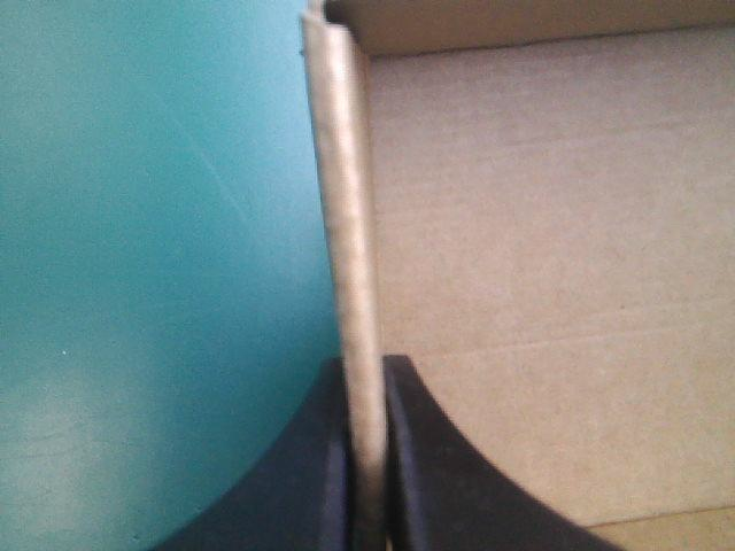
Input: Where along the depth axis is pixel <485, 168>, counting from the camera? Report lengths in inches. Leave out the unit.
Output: 7.1
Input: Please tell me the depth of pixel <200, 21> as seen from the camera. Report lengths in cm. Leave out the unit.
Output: 30.3
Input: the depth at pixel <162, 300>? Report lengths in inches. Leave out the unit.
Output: 11.1
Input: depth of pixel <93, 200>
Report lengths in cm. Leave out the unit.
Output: 28.6
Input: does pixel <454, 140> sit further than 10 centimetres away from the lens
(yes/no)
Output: yes
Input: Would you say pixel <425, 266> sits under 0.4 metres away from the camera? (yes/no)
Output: yes
